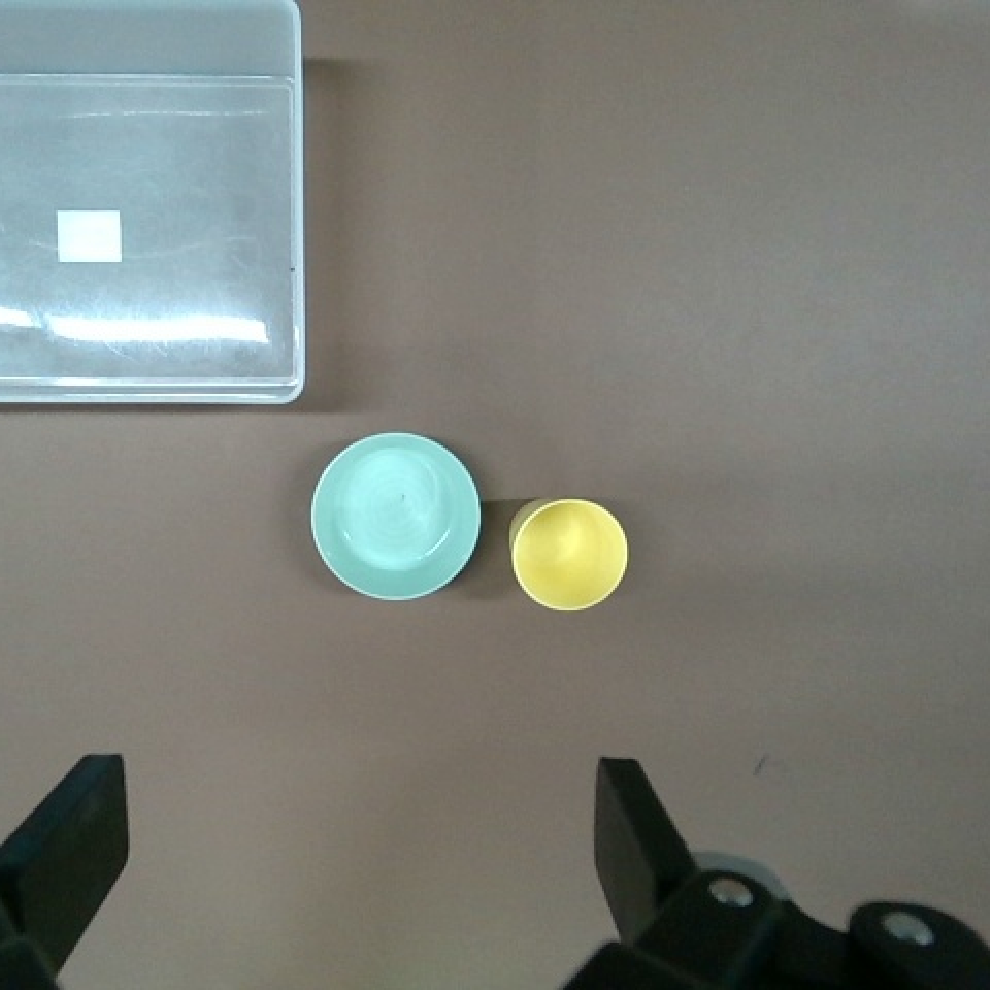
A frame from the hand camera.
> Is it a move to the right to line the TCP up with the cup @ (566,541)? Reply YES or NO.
YES
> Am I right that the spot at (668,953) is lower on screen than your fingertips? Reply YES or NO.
YES.
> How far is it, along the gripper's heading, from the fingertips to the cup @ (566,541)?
The cup @ (566,541): 414 millimeters.
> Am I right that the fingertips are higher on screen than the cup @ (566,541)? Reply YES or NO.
NO.
